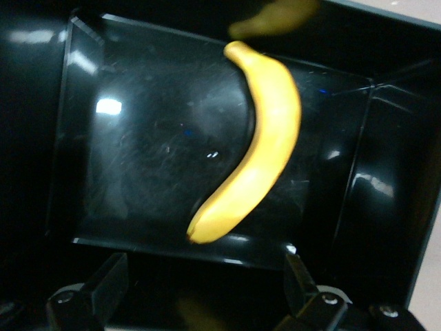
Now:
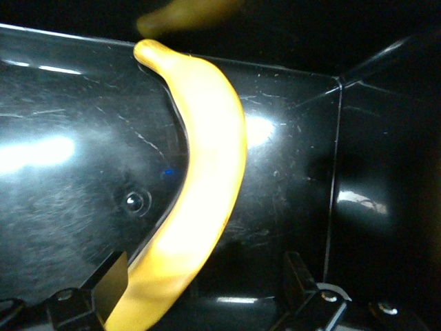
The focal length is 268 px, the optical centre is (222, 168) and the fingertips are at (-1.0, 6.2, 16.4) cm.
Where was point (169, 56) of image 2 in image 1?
[251, 56]
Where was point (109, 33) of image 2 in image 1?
[208, 33]
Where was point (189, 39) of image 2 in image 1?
[264, 41]
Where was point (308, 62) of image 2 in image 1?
[351, 66]
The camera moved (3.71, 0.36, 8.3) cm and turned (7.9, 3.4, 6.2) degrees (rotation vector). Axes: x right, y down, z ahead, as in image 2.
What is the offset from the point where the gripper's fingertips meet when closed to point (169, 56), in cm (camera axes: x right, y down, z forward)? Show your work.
Same point in image 1: (251, 56)
Lens distortion: small
Corrected for the turn = (251, 56) rotated by (-7.9, -3.4, -6.2) degrees = (224, 96)
Disparity in x = 224 − 169 = 55 px
Pixels from centre = 224 − 222 = 2 px
Depth = (focal length × move right − pixels from centre × move ahead) / disparity = (268 × 3.71 − 2 × 8.3) / 55 = (994.28 − 16.6) / 55 = 977.68 / 55 = 17.8 cm
Right of the camera = (x − centre x) × depth / focal length = (169 − 222) × 17.8 / 268 = -3.5 cm
Down from the camera = (y − centre y) × depth / focal length = (56 − 168) × 17.8 / 268 = -7.4 cm
From the fingertips = (right, down, depth) − fingertips = (-3.5, -7.4, 17.8) − (-1.0, 6.2, 16.4) = (-2.5, -13.6, 1.4) cm
If I closed now, would that point be between the fingertips? no
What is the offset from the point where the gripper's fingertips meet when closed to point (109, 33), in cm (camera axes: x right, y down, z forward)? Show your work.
Same point in image 1: (208, 33)
Lens distortion: small
Corrected for the turn = (208, 33) rotated by (-7.9, -3.4, -6.2) degrees = (181, 79)
Disparity in x = 181 − 109 = 72 px
Pixels from centre = 181 − 222 = -41 px
Depth = (focal length × move right − pixels from centre × move ahead) / disparity = (268 × 3.71 − (-41) × 8.3) / 72 = (994.28 − (-340.3)) / 72 = 1334.58 / 72 = 18.5 cm
Right of the camera = (x − centre x) × depth / focal length = (109 − 222) × 18.5 / 268 = -7.8 cm
Down from the camera = (y − centre y) × depth / focal length = (33 − 168) × 18.5 / 268 = -9.3 cm
From the fingertips = (right, down, depth) − fingertips = (-7.8, -9.3, 18.5) − (-1.0, 6.2, 16.4) = (-6.8, -15.5, 2.1) cm
If I closed now, would that point be between the fingertips? no
